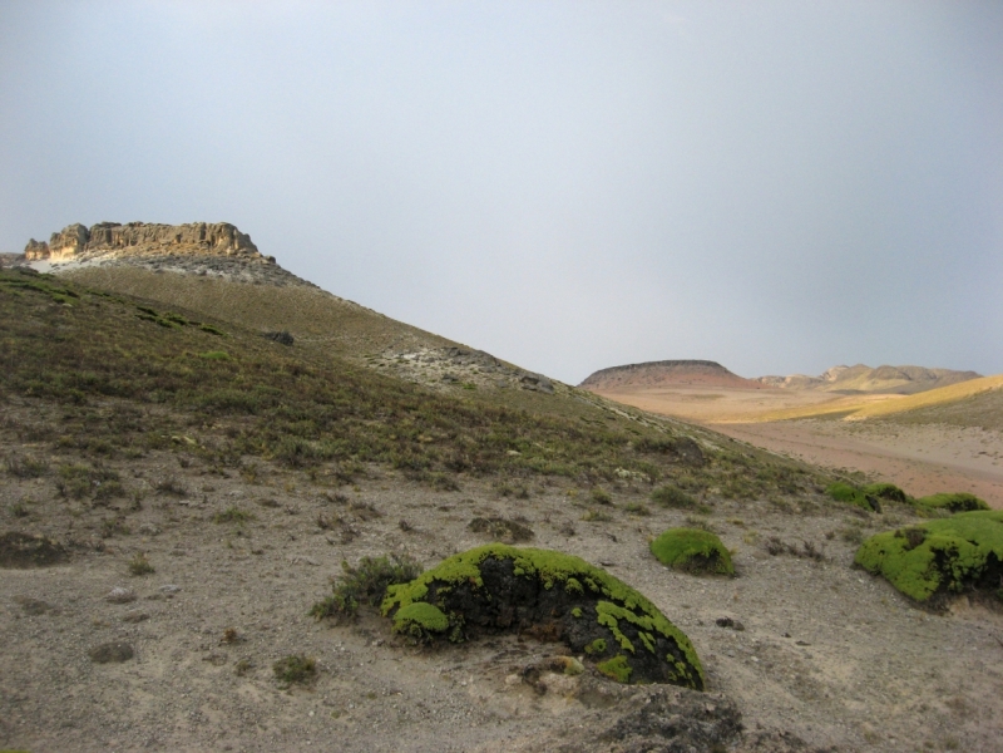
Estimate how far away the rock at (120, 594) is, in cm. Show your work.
Endpoints: (105, 596), (136, 596)
Actual size ≈ 38.3 cm
Apparent size = 136 - 105 = 31 px
Focal length ≈ 560 px
Depth = focal length · actual size / apparent size = 560 · 38.3 / 31 = 691.9 cm
